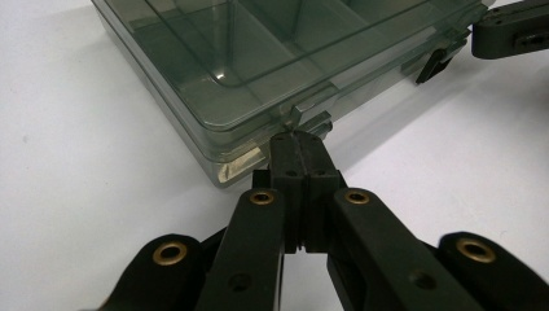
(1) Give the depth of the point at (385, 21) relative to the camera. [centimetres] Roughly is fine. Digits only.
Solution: 13
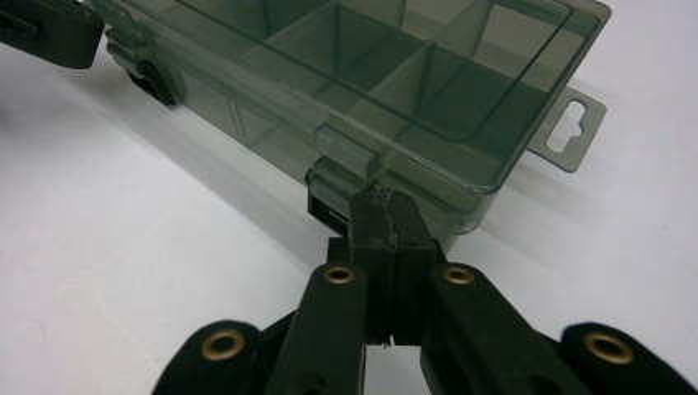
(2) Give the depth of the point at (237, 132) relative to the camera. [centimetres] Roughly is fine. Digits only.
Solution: 15
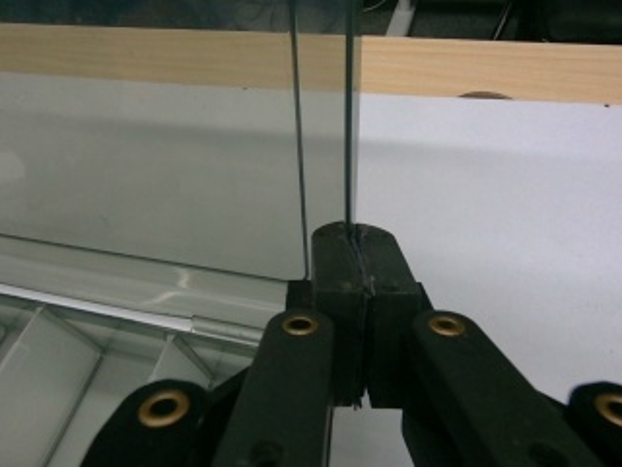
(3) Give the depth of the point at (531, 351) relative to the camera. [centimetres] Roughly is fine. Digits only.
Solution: 15
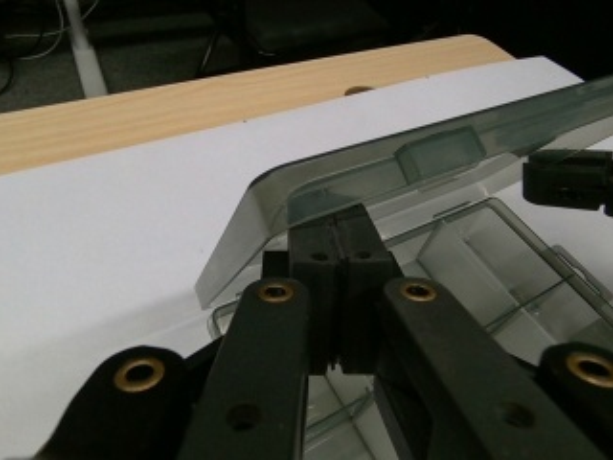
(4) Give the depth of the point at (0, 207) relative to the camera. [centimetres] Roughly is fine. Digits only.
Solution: 26
